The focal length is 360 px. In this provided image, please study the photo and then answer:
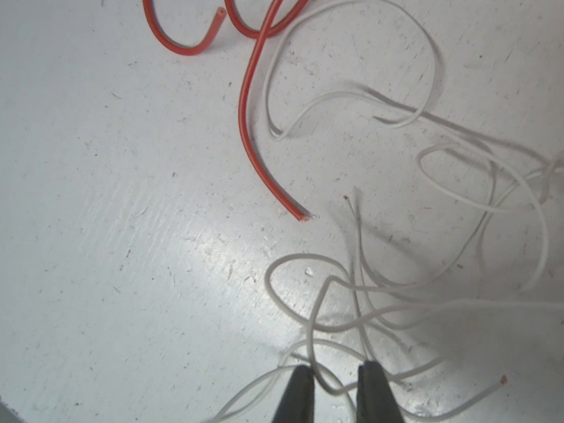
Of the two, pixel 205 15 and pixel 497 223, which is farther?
pixel 205 15

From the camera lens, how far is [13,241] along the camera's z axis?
0.686 feet

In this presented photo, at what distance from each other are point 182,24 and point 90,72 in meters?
0.056

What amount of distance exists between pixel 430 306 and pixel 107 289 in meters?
0.151

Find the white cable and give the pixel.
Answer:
[430,69]

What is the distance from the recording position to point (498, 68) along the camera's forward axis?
0.408 feet

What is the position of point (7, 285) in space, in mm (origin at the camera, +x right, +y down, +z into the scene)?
(-143, 35, 211)

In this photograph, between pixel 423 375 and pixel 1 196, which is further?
pixel 1 196

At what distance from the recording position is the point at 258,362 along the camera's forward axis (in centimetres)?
16.1

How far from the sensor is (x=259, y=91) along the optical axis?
0.522ft

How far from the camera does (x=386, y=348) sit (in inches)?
5.58

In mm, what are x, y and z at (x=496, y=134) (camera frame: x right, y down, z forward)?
(82, -28, 126)

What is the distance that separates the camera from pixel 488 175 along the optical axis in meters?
0.127

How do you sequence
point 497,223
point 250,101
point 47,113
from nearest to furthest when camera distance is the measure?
point 497,223 → point 250,101 → point 47,113

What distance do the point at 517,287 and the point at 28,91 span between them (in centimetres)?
25.1

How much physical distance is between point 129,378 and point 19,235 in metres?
0.094

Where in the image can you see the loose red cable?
(242, 109)

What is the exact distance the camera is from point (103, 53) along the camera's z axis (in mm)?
187

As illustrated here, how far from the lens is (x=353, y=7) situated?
14.4 cm
